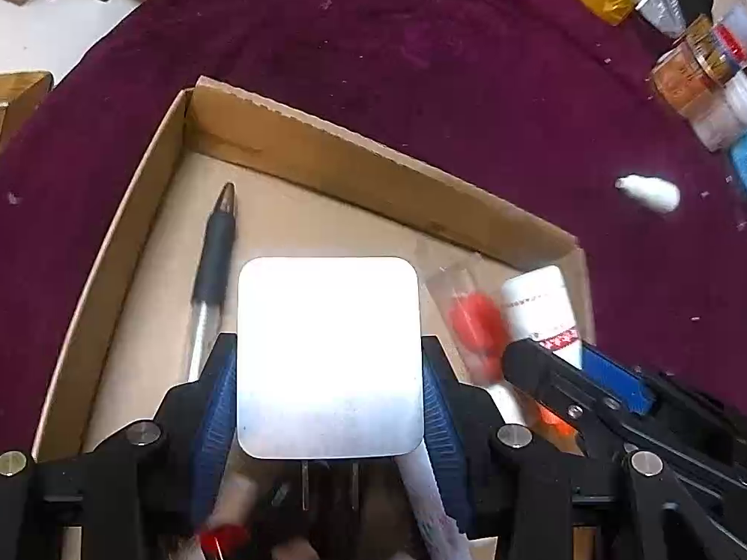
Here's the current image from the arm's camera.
How far is the cardboard tray at (x=378, y=158) from me, looking through this camera in centimeters? Reply in plain English.
Answer: Maybe 18.6 centimetres.
Ignore everything else; how wide is the white square charger at (x=330, y=357) in centimeters? Reply in plain English.
Answer: About 4.3 centimetres.
What's the range from the camera to the white square charger at (x=330, y=357) in centimeters? Reply in plain English.
Answer: That's 10.1 centimetres.
